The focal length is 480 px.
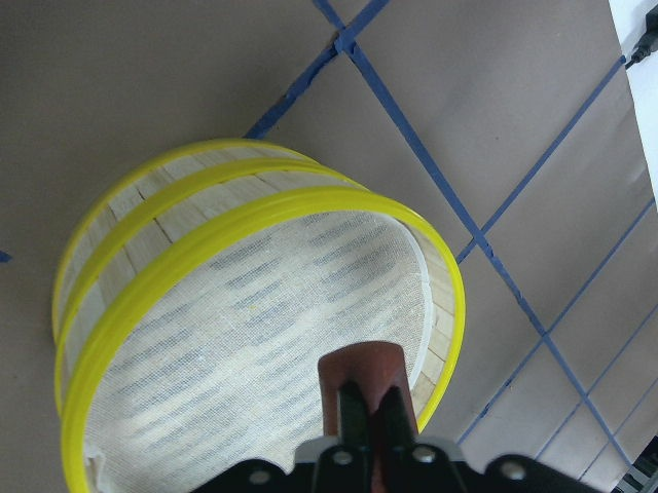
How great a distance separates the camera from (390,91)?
0.357 meters

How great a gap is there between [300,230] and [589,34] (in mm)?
362

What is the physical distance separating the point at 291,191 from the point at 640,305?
0.767m

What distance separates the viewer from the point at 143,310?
0.190 metres

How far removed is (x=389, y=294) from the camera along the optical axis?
318 mm

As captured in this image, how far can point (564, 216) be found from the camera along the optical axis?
1.805 ft

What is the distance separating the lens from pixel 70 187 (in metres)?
0.273

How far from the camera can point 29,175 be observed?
10.22 inches

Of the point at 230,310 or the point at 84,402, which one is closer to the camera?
the point at 84,402

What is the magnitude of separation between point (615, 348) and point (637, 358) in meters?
0.074

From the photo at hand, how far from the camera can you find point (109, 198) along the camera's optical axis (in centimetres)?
27.7

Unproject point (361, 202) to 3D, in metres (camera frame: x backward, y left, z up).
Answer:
(-0.231, -0.011, 0.021)

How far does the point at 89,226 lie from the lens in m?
0.276

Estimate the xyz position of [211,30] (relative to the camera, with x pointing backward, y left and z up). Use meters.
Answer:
(-0.277, 0.073, 0.125)

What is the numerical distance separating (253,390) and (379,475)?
19.0cm

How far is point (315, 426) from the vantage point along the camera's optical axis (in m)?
0.336

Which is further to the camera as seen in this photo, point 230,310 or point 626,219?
point 626,219

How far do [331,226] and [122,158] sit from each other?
130 millimetres

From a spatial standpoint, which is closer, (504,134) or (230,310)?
(230,310)

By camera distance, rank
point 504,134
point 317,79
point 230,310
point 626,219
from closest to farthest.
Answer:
point 230,310
point 317,79
point 504,134
point 626,219

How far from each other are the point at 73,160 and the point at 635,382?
0.973 meters

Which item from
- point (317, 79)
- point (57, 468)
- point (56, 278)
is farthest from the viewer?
point (57, 468)

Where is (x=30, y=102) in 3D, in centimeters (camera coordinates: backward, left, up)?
(-24.6, 15.8, 7.4)
